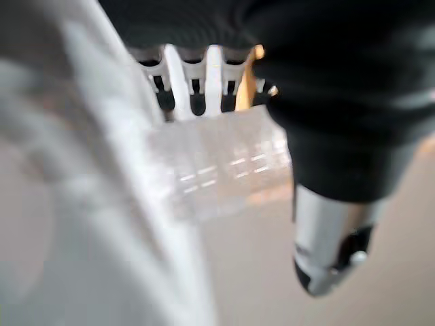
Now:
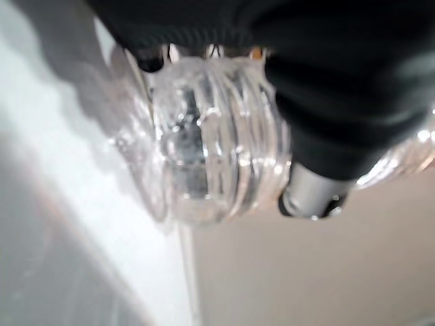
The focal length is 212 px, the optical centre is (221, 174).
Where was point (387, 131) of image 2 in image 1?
on the gripper
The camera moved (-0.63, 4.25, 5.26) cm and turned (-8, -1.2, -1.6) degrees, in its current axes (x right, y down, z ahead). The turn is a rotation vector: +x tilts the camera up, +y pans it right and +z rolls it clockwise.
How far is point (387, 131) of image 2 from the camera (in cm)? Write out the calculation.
Match in image 1: it moves with the camera, so can't triangulate
Estimated depth ≈ 6.1 cm
